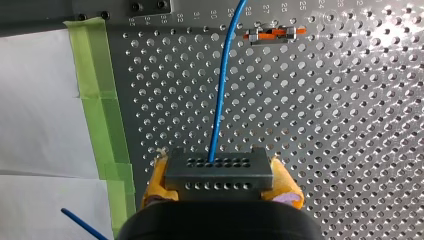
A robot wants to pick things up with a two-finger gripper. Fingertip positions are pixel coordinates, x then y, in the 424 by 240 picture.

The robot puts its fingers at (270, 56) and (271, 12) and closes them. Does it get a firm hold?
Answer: Yes

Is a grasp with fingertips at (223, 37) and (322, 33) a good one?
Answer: Yes

